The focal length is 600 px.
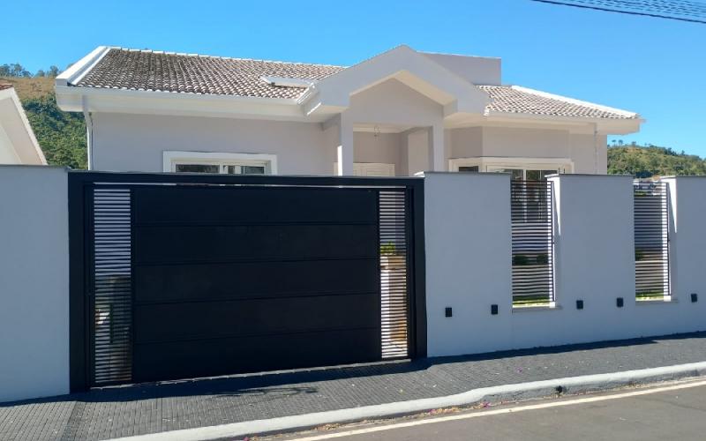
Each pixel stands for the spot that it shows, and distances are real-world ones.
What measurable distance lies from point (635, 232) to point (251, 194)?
6.55 meters

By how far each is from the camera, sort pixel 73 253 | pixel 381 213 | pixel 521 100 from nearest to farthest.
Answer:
pixel 73 253 → pixel 381 213 → pixel 521 100

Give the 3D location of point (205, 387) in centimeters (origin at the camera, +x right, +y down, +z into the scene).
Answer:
(-177, 201, 717)

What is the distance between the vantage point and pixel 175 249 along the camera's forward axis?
7461 mm

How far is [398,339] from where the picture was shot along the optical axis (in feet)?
27.6

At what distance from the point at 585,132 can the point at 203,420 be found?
43.0 feet

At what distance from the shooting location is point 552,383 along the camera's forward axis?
7.31m

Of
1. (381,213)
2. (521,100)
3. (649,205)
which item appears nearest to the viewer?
(381,213)

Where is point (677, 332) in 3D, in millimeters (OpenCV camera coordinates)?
(5481, 1902, 10094)

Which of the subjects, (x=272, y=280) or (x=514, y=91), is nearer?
(x=272, y=280)

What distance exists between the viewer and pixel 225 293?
25.0 feet

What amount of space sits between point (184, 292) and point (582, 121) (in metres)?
11.1

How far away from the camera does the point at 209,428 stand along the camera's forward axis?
5.88 m

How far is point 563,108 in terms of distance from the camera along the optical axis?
15.4 metres

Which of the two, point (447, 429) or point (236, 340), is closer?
point (447, 429)

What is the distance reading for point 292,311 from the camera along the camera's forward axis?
788 cm

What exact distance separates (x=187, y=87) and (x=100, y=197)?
5.37 meters

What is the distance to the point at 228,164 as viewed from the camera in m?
12.8

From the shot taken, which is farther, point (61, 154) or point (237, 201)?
point (61, 154)

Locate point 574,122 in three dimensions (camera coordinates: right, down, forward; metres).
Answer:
(5.49, -2.44, 14.78)

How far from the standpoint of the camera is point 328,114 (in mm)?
12664

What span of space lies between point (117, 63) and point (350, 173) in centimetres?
616

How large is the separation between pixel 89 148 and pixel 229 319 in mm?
6281
